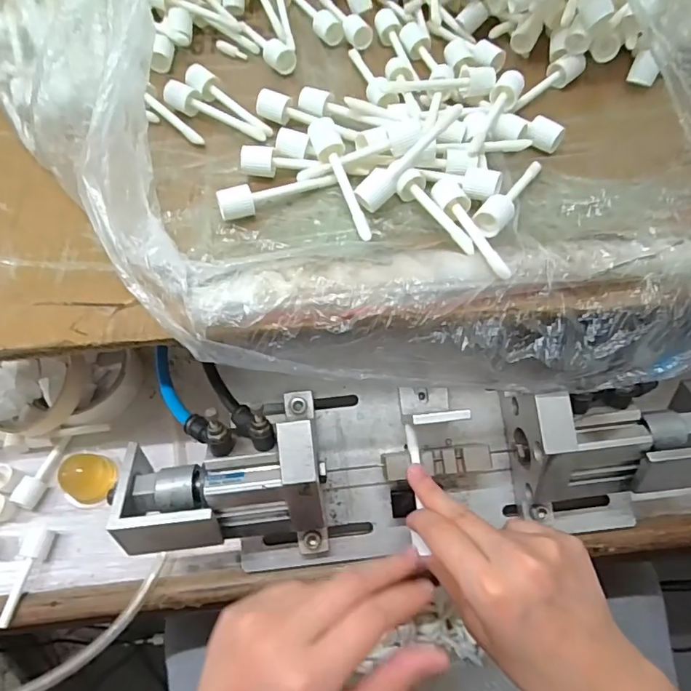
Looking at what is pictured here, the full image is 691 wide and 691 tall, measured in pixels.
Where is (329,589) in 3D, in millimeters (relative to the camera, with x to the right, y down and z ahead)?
(-7, 115, 234)

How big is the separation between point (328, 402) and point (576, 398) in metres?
0.166

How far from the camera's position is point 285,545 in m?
0.350

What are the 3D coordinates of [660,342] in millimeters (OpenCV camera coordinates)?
(177, -1, 280)

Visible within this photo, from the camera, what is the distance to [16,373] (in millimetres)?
384

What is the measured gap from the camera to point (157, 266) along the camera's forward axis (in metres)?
0.277

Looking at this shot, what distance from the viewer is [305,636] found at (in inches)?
8.53

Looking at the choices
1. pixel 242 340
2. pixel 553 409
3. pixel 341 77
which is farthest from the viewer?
pixel 341 77

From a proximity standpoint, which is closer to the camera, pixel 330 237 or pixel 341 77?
pixel 330 237

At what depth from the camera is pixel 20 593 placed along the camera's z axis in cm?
35.3

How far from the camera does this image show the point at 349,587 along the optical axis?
237 millimetres

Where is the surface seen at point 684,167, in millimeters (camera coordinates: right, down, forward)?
(221, -116, 325)

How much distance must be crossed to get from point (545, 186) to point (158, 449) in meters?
0.344

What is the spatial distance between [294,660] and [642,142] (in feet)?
1.238

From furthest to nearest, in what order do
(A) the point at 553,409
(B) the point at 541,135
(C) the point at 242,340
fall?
(B) the point at 541,135 > (A) the point at 553,409 > (C) the point at 242,340

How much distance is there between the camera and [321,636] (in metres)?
0.219

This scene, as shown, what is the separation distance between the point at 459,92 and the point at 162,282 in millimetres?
247

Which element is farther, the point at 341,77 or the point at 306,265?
the point at 341,77

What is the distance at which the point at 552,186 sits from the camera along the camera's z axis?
0.331 meters

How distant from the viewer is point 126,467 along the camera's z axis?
319mm

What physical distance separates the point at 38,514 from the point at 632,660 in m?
0.409

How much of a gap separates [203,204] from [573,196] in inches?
9.54
